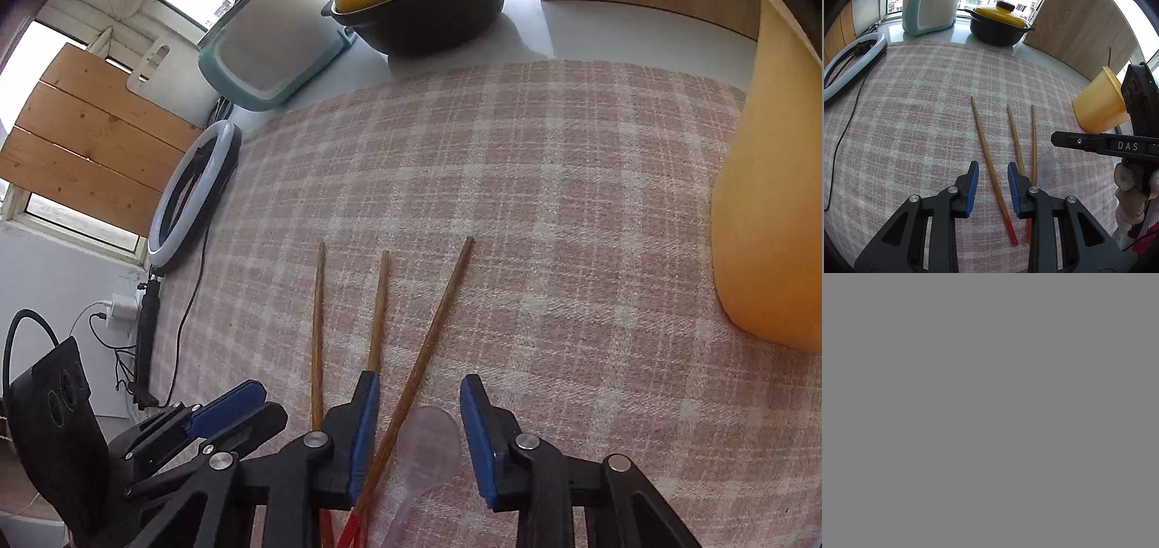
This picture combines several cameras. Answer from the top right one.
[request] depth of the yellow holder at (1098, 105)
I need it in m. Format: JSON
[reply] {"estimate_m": 0.198}
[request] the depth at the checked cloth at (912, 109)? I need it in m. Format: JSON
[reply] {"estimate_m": 0.155}
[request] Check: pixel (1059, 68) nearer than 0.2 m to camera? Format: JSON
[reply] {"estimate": false}
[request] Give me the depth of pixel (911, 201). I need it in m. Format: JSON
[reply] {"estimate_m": 0.061}
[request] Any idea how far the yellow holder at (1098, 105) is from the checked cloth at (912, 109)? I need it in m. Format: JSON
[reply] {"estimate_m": 0.341}
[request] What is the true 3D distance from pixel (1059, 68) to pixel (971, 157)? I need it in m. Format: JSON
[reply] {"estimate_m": 0.417}
